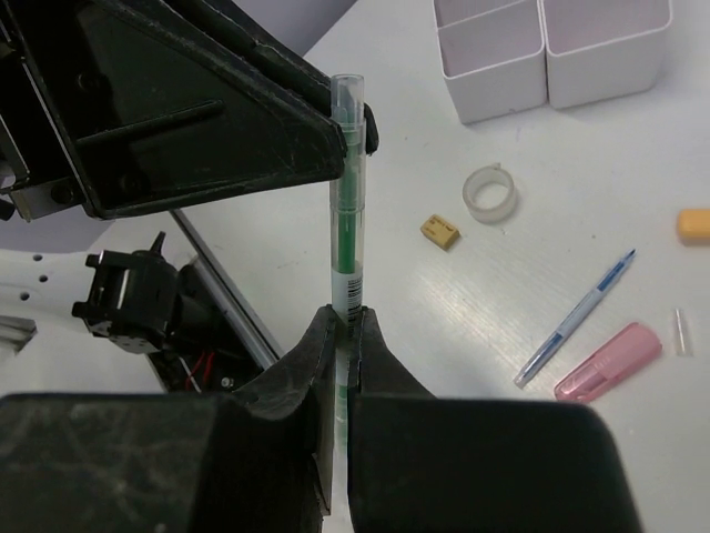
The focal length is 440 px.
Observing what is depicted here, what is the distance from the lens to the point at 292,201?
1.774 feet

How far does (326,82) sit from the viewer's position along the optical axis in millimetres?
116

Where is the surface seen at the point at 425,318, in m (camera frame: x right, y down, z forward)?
(0.057, 0.051, 0.408)

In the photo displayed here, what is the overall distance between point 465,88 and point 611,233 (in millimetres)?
195

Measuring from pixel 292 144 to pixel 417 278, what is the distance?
0.330m

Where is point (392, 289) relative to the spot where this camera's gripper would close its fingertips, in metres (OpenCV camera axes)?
(0.033, 0.007, 0.286)

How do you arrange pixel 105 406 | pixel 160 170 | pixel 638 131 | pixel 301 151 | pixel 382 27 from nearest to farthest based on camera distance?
pixel 105 406, pixel 301 151, pixel 160 170, pixel 638 131, pixel 382 27

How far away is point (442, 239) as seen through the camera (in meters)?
0.422

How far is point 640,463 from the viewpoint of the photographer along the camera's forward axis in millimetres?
299

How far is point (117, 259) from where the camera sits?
394 mm

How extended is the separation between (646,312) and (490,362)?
0.125m

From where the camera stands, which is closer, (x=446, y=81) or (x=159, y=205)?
(x=159, y=205)

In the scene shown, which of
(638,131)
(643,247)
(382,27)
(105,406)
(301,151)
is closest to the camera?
(105,406)

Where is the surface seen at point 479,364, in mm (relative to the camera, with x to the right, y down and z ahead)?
(98, 86, 371)

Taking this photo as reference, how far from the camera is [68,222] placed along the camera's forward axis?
631 millimetres

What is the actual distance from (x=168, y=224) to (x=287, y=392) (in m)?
0.609

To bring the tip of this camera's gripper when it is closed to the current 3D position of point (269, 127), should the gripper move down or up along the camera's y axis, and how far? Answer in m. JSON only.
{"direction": "up", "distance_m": 0.053}

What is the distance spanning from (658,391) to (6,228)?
2.510 ft

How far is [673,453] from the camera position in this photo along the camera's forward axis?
29.4cm

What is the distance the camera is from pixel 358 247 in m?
0.127

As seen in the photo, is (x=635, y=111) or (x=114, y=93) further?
(x=635, y=111)

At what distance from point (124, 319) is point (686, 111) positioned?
52.9cm

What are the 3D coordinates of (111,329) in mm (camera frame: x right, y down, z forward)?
(-225, 58, 383)

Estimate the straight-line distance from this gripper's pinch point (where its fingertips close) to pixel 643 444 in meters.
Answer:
0.276

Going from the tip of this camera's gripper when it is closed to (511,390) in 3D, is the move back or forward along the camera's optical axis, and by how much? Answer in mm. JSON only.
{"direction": "forward", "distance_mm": 203}

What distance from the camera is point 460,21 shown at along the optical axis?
41.4 cm

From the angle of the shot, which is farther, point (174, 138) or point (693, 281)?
point (693, 281)
